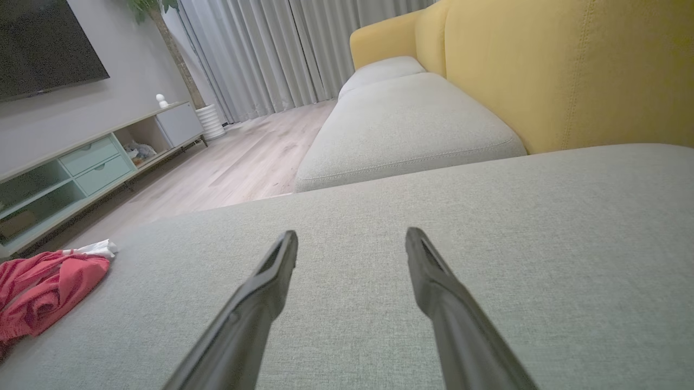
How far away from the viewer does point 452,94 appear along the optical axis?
0.893 m

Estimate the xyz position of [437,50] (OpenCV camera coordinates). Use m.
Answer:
(0.490, -0.910, 1.437)

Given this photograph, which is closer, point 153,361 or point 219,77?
point 153,361

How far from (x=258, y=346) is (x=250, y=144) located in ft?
8.981

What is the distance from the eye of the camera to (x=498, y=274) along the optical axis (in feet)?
0.787

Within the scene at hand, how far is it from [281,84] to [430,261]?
13.114ft

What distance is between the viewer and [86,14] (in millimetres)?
2125

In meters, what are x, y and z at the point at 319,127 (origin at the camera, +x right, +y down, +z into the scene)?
(-0.262, -0.830, 2.451)

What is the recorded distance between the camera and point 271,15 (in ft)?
10.249

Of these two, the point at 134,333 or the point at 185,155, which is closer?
the point at 134,333

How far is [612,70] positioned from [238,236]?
2.166 feet

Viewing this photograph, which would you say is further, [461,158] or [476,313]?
[461,158]

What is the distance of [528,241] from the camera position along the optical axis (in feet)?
0.856

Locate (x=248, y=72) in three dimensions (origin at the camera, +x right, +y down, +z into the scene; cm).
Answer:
(-131.4, -191.9, 349.5)

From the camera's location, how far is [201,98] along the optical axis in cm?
311.6

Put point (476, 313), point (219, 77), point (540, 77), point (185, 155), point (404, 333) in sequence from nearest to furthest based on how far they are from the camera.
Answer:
point (476, 313) < point (404, 333) < point (540, 77) < point (185, 155) < point (219, 77)

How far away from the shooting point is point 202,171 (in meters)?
2.183

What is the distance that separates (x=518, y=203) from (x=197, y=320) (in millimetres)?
385

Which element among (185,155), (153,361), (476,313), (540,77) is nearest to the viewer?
(476,313)

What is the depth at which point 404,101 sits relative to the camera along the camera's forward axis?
93.0 cm

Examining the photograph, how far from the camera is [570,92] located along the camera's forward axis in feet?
1.536

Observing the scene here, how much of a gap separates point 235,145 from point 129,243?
7.780ft

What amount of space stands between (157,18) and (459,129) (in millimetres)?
3457
